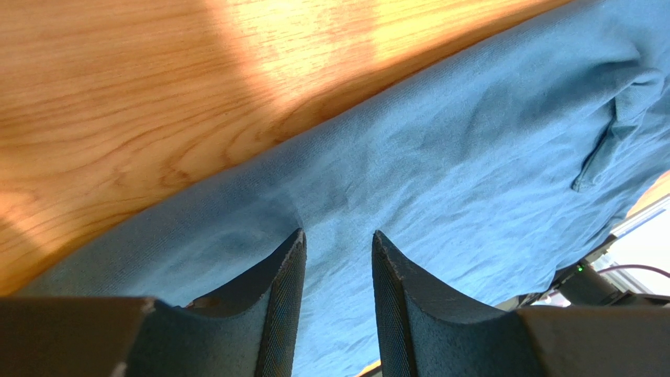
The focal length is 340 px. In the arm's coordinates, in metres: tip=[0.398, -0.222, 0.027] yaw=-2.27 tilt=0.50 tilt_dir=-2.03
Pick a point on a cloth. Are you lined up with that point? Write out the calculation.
Cloth: at (492, 161)
Going straight down, the gripper lands at: (326, 216)
Gap right in the image ~ 0.105 m
Gap up in the image ~ -0.003 m
Image right, in the arm's axes = (cos(yaw), sin(yaw)) = (cos(-2.27), sin(-2.27)) = (-0.644, -0.765)
Image up, in the arm's axes = (-sin(yaw), cos(yaw)) = (0.765, -0.644)
Move = gap right * image right + gap up * image up = 0.105 * (-0.644, -0.765) + (-0.003) * (0.765, -0.644) = (-0.070, -0.078) m
New position = tip + move = (0.398, -0.222) + (-0.070, -0.078) = (0.328, -0.300) m
Length of the move = sqrt((-0.070)**2 + (-0.078)**2) = 0.105 m
Lined up (within 0.02 m)? 0.105 >= 0.02, so no
